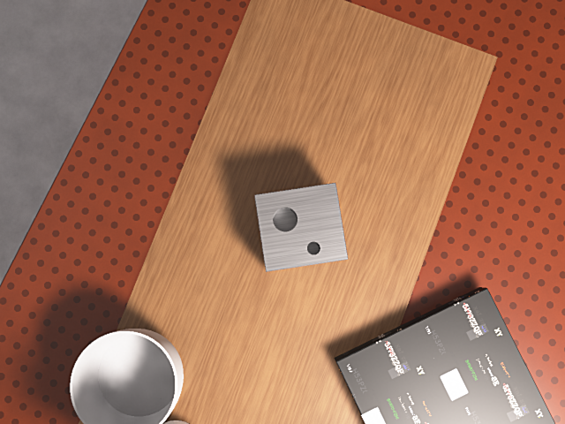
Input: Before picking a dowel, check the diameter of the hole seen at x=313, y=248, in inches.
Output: 0.5
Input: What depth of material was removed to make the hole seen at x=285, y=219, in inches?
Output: 0.7
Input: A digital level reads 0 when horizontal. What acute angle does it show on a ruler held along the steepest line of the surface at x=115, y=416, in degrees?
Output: 80
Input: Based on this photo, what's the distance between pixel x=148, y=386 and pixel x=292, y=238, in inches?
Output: 7.8
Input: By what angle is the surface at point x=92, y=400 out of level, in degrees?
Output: 84
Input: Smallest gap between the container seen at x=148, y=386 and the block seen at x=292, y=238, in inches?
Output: 4.3
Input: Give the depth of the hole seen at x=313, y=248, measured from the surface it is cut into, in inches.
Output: 0.8
